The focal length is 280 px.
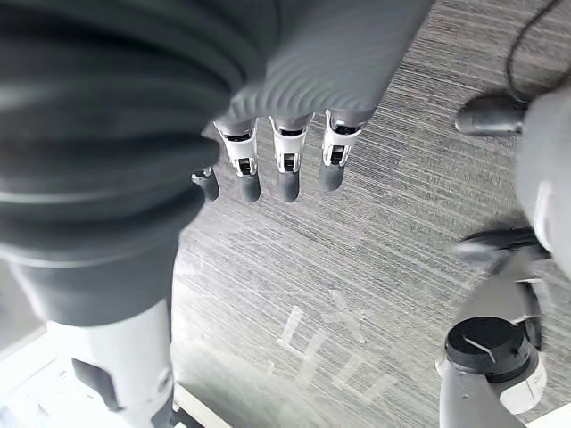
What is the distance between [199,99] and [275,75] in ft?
0.101

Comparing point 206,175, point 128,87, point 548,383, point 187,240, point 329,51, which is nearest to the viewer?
point 128,87

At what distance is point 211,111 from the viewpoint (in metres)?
0.070

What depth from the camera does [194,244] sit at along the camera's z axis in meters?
1.249

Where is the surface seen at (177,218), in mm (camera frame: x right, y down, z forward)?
(-23, -2, 70)

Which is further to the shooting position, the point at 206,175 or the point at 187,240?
the point at 187,240

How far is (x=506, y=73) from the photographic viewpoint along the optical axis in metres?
0.492

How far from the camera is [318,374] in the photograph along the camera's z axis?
3.966 ft

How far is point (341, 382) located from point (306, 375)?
17.6 centimetres

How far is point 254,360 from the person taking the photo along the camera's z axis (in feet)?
4.794

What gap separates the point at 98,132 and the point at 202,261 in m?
1.273

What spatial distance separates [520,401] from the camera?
34.2 cm

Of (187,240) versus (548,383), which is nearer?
(548,383)

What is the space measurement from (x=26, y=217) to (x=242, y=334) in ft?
4.784

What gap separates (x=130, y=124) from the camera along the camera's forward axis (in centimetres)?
5.4

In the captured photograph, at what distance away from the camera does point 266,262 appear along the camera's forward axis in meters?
1.039

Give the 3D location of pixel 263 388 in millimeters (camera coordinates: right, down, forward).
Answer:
(-44, 899, 1571)

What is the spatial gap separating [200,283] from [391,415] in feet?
3.202

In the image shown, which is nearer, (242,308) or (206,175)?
(206,175)

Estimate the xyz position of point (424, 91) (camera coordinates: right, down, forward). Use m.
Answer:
(0.303, -0.271, 0.558)

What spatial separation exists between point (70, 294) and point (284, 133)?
0.130 metres

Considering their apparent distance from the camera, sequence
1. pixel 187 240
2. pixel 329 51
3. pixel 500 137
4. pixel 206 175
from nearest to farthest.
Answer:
pixel 329 51, pixel 206 175, pixel 500 137, pixel 187 240

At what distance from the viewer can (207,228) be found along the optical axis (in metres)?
1.138
